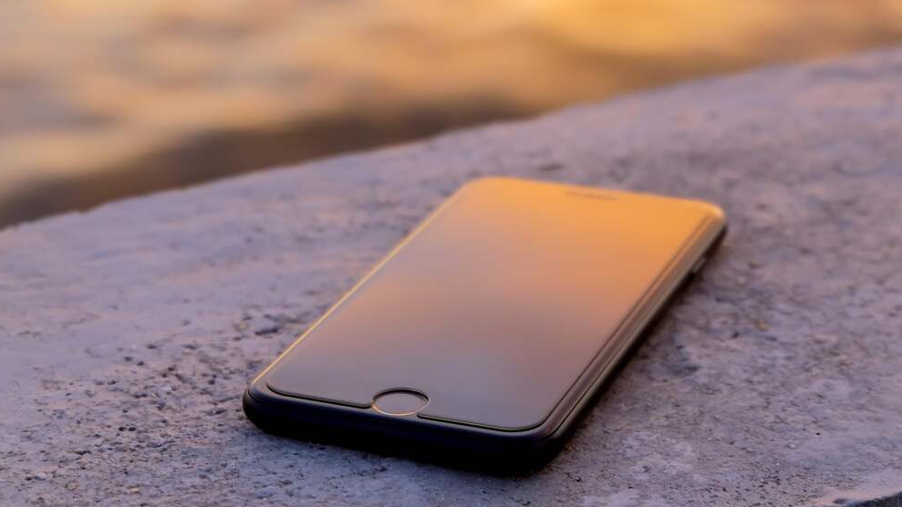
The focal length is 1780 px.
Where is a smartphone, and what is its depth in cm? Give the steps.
Pixel: (489, 325)
Endpoints: (271, 430), (721, 212)
Size in pixels = √((721 - 271)² + (430 - 212)²) = 500 px
Actual size ≈ 11.5 cm
Depth = focal length · actual size / size in pixels = 1780 · 11.5 / 500 = 40.9 cm
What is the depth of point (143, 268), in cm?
47.2
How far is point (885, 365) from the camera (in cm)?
41.1
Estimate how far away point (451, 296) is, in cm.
42.3
